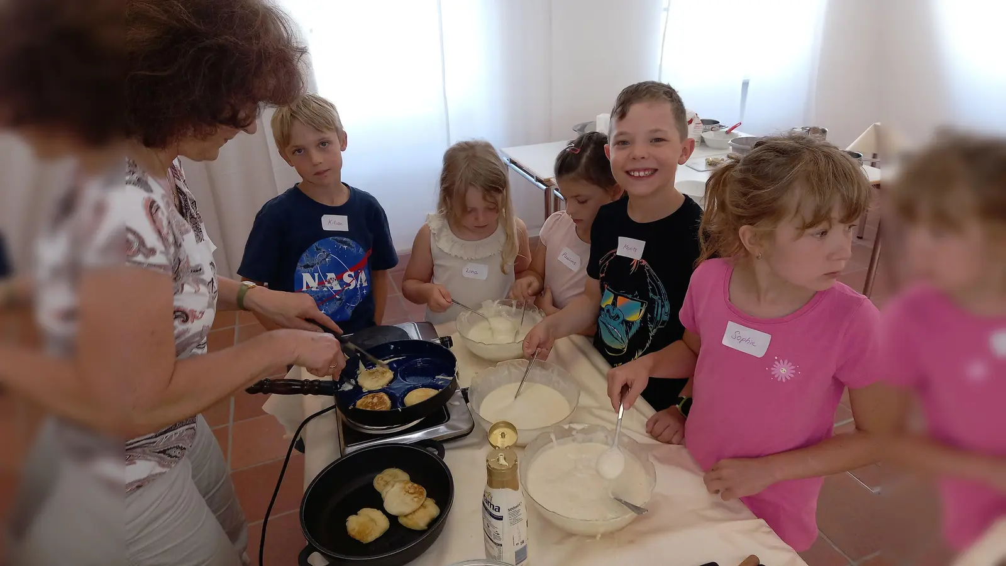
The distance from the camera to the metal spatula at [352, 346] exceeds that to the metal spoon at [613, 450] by 0.27 m.
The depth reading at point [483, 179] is 2.29 m.
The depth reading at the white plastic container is 1.02 m.
